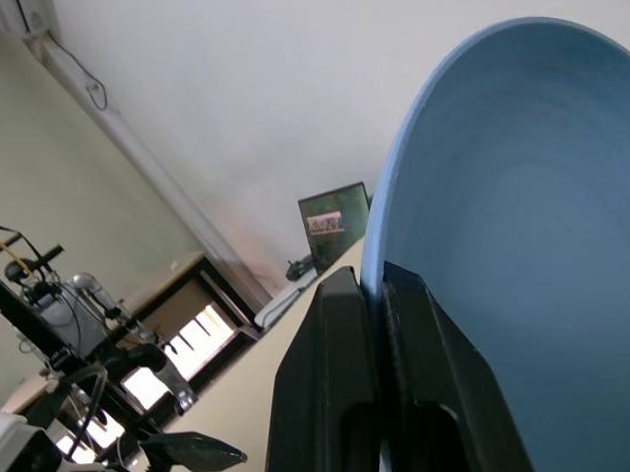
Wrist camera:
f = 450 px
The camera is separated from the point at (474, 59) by 5 in.
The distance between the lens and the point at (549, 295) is 6 in.
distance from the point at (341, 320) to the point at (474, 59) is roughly 4 in
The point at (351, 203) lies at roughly 39 in from the camera.
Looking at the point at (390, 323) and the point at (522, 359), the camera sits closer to the point at (390, 323).
